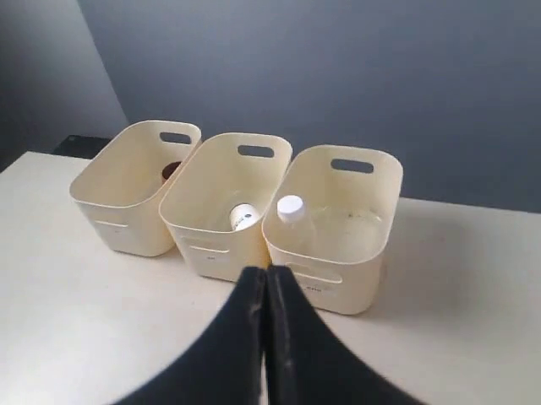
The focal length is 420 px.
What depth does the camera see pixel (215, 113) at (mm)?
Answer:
approximately 1181 mm
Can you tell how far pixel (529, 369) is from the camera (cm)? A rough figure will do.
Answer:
approximately 55 cm
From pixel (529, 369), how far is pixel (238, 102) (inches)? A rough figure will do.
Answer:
approximately 33 in
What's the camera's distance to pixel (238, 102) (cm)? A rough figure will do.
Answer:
approximately 112 cm
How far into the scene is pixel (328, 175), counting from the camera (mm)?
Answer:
approximately 751 mm
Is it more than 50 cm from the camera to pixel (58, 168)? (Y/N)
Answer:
Y
